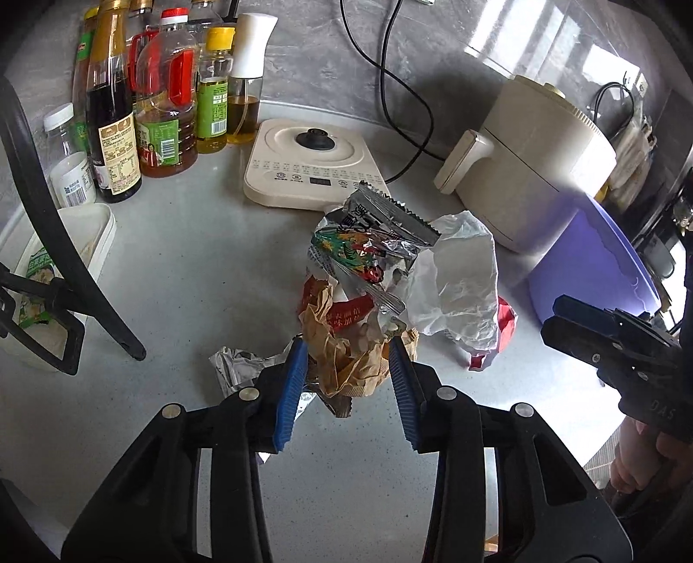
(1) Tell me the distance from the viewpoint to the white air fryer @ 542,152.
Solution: About 25.1 centimeters from the camera.
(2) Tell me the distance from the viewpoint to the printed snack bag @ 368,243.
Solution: About 18.1 centimeters from the camera.
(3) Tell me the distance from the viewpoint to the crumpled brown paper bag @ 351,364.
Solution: About 13.7 centimeters from the camera.
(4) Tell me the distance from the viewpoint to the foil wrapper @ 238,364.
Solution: About 15.5 centimeters from the camera.
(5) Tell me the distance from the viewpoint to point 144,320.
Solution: About 16.3 centimeters from the camera.
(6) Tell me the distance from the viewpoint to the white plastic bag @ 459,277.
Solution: About 16.5 centimeters from the camera.
